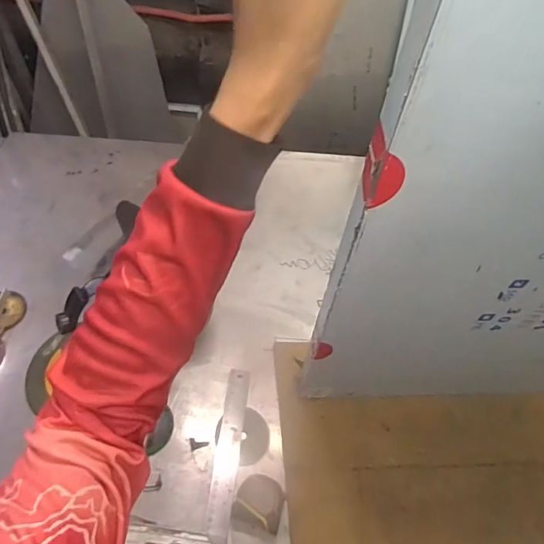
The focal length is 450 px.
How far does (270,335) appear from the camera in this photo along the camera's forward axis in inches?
35.94

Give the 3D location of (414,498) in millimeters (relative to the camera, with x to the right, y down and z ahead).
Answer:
(229, 364, 751)

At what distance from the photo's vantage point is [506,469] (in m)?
0.78

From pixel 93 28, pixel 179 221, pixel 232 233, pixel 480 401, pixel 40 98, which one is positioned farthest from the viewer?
pixel 40 98

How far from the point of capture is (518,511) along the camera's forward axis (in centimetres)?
74.9

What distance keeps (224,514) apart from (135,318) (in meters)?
0.54

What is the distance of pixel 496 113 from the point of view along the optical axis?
1.028 feet

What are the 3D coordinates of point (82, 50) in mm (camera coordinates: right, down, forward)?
(-599, -702, 1372)

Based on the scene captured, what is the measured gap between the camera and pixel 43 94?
1.55 metres

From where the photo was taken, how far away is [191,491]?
73.3 cm

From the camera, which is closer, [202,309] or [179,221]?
[179,221]

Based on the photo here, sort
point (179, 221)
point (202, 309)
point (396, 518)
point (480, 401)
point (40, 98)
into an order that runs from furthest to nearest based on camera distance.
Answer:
point (40, 98)
point (480, 401)
point (396, 518)
point (202, 309)
point (179, 221)

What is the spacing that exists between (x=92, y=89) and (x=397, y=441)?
1.37m

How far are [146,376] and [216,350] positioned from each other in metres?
0.61

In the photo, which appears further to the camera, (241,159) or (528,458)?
(528,458)

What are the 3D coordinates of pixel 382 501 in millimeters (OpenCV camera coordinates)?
(176, 366, 746)

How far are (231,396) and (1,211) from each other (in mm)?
720

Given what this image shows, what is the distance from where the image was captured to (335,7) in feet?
0.68

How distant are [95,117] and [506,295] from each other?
4.663 feet

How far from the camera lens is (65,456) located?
0.27 meters

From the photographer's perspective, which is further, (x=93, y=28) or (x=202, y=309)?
(x=93, y=28)

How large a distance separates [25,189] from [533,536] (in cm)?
125.2

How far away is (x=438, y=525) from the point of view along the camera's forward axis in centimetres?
73.0
